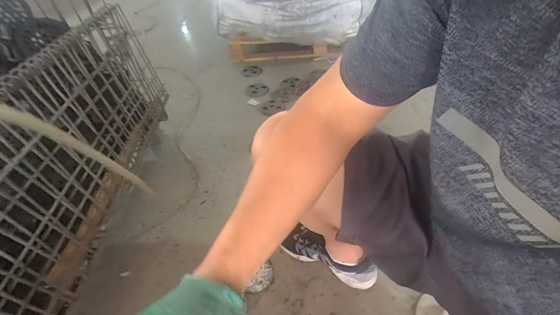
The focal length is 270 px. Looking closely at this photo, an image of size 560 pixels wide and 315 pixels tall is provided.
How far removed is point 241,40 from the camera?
1.530 metres

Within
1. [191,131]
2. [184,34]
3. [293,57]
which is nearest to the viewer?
[191,131]

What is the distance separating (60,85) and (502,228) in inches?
31.08

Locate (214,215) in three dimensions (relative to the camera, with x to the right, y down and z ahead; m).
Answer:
(-0.216, 0.192, 0.886)

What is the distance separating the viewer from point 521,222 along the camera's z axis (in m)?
0.195

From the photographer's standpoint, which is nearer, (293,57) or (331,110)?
(331,110)

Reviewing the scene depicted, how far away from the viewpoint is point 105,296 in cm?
71.0

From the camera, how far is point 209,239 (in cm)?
82.4

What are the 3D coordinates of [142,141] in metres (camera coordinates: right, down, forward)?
(-0.479, -0.057, 0.937)

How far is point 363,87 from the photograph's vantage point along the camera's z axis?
0.278 meters

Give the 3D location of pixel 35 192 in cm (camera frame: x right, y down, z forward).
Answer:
(-48.9, 7.1, 53.8)

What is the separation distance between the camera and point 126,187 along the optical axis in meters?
0.805

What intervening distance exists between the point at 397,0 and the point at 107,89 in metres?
0.776

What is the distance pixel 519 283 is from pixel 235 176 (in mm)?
865

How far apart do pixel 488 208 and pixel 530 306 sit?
0.072m

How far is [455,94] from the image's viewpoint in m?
0.222

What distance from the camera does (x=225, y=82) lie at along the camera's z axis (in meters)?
1.503

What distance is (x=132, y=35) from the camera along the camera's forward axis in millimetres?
909

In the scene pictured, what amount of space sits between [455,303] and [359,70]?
0.332 metres

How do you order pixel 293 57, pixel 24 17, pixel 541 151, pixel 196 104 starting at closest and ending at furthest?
pixel 541 151
pixel 24 17
pixel 196 104
pixel 293 57

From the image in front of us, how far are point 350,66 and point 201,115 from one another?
3.682ft

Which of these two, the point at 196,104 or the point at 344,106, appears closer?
the point at 344,106

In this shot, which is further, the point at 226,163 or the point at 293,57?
the point at 293,57
